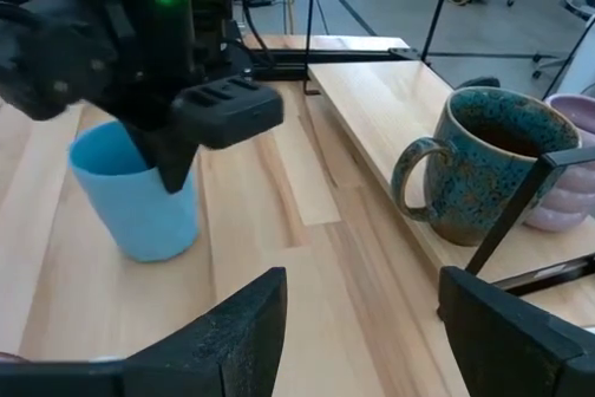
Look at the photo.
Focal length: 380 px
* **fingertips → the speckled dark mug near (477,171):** 19 centimetres.
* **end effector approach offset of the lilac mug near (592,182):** 21 centimetres.
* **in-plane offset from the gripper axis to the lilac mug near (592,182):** Right by 21 centimetres, down by 3 centimetres.
